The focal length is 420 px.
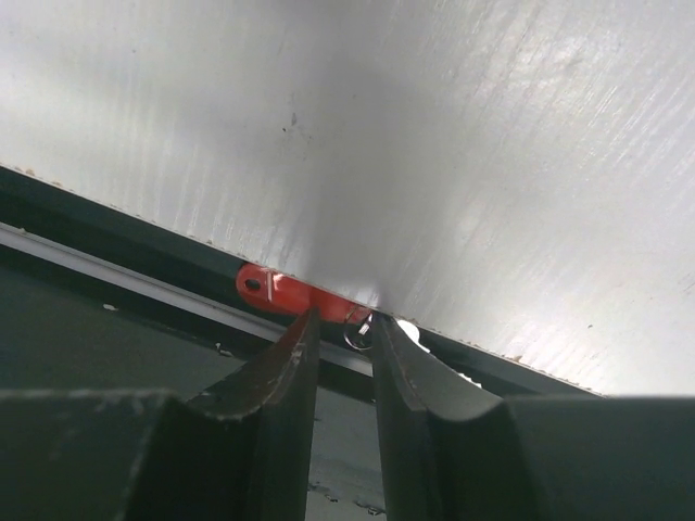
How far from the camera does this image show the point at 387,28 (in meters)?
0.088

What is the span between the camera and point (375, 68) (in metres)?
0.093

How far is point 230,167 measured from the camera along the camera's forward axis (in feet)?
0.355

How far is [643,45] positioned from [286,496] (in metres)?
0.114

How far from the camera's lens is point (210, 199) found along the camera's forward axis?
11.4 cm

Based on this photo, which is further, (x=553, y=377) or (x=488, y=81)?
(x=553, y=377)

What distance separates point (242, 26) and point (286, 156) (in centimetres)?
2.9

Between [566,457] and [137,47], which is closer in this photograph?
[566,457]

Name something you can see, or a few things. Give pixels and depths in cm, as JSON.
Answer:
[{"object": "tiny red-headed key", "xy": [272, 288], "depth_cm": 12.9}]

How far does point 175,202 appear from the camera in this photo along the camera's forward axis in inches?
4.53

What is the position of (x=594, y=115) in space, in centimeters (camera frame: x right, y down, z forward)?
(5.5, -3.4, 9.4)

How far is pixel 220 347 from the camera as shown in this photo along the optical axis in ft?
0.465

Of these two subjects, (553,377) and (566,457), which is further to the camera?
(553,377)

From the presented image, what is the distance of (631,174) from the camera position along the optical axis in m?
0.101

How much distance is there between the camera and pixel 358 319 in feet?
0.438

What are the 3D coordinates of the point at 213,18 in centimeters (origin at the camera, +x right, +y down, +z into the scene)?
(-2.9, -5.3, 9.0)

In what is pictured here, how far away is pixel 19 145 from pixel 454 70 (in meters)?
0.111
